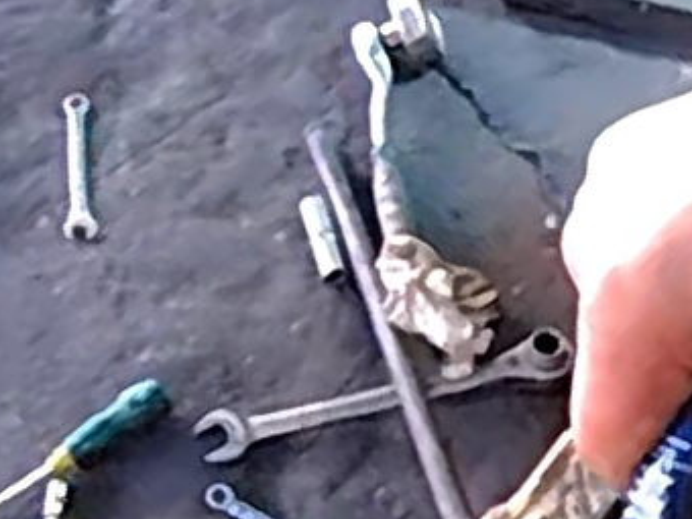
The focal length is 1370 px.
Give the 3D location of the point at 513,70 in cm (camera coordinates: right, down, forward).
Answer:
(16.0, -18.0, 128.5)

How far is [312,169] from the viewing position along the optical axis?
4.027 ft

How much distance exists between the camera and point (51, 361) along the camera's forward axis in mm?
1109

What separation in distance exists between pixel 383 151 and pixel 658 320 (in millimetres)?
917

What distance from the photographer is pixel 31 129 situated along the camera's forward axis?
4.173 ft

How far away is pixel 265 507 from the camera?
102.2 cm

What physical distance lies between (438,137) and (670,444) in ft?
3.15

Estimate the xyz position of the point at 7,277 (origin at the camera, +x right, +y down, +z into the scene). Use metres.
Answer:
(-0.274, 0.015, 1.169)

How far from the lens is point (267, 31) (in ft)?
4.37

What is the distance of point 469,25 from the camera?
4.323 feet

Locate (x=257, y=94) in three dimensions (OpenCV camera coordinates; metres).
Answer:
(-0.079, -0.153, 1.284)

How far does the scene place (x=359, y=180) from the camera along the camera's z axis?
120.8cm

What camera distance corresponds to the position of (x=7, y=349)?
3.681ft

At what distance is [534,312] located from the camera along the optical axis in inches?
44.28

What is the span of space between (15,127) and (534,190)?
1.538ft
